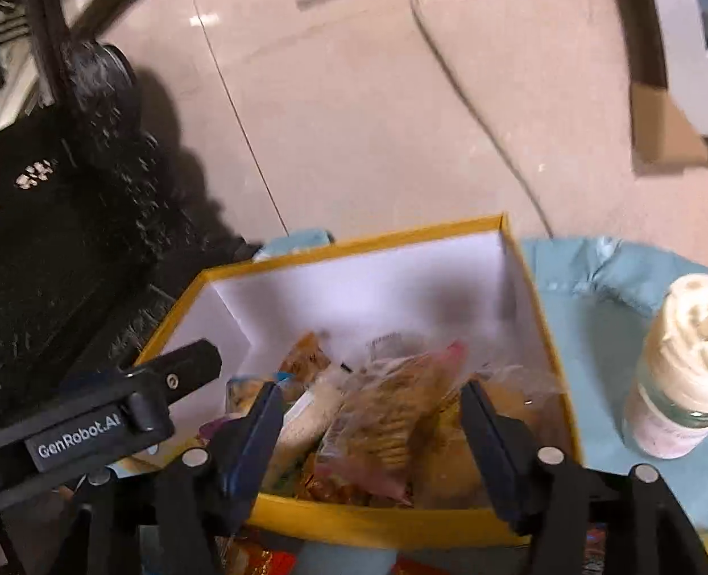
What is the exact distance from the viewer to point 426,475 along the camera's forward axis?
0.154 metres

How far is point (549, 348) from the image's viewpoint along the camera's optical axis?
0.160m

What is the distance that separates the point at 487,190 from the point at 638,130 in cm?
20.5

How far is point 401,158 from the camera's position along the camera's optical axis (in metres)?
0.387

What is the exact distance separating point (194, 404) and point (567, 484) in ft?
1.147

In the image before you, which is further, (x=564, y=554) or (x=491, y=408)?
(x=491, y=408)

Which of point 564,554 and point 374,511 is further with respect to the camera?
point 374,511

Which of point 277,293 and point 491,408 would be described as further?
point 277,293

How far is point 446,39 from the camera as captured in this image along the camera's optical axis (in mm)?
286

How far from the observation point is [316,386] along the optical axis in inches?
10.09

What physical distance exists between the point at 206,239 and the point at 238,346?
150 mm

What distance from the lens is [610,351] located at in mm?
257

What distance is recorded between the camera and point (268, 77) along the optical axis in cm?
35.8

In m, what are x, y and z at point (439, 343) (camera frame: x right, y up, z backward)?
(0.084, -0.055, -0.335)

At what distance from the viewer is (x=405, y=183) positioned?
0.407m

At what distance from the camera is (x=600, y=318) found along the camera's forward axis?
0.949ft

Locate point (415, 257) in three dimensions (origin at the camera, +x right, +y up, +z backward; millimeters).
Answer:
(54, 26, -305)

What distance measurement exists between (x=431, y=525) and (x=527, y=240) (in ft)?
1.202

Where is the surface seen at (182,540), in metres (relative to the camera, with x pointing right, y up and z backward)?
(-0.033, -0.047, -0.047)

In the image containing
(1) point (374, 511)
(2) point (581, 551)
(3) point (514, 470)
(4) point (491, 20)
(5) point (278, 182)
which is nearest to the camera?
(2) point (581, 551)

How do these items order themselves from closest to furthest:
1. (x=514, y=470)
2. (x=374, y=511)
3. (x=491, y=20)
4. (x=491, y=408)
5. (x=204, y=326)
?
(x=514, y=470), (x=491, y=408), (x=374, y=511), (x=491, y=20), (x=204, y=326)

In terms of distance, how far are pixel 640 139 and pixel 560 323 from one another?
234 mm

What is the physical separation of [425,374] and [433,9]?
0.345 metres
